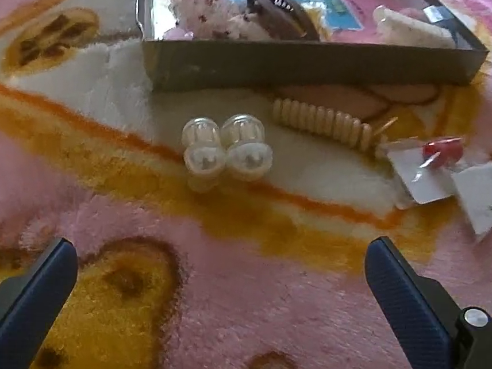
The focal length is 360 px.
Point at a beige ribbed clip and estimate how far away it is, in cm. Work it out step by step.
Location: (323, 120)
Edges: (272, 115), (383, 136)
Size in pixels = sqrt((383 - 272)**2 + (136 - 115)**2) = 113 px
True size ~ 7.0 cm
Distance from the camera = focal length * true size / size in pixels = 360 * 7.0 / 113 = 22.3 cm
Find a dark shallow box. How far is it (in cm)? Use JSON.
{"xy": [311, 63], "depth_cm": 22.9}
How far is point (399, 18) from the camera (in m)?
0.253
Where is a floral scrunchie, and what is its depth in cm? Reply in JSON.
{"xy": [196, 7], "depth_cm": 21.4}
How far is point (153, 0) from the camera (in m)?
0.305
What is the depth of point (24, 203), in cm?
17.0
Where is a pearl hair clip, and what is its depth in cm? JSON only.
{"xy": [225, 153], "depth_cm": 17.4}
